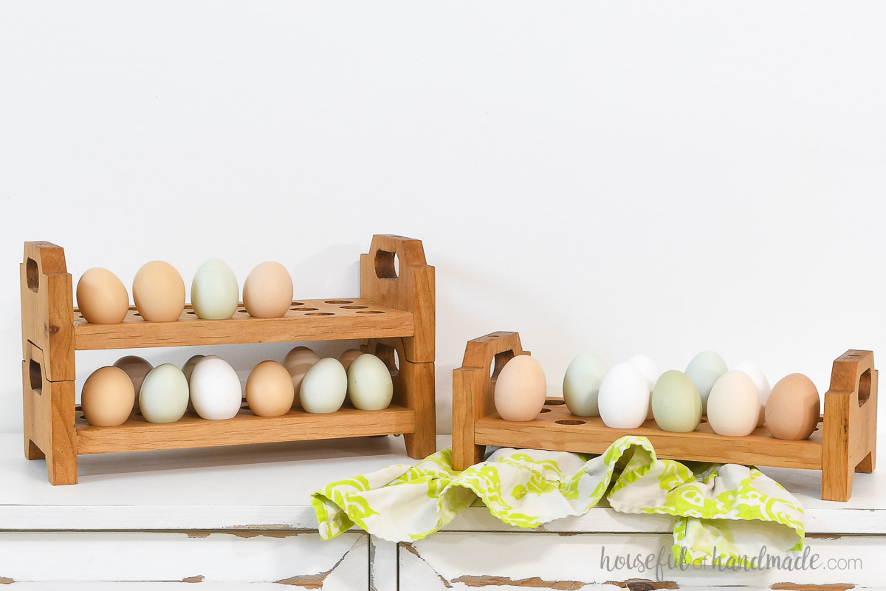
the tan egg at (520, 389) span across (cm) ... 4
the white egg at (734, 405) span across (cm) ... 4
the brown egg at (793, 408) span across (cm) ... 4
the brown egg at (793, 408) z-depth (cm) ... 108
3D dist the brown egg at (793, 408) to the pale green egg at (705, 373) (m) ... 0.12
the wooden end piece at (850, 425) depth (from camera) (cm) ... 106
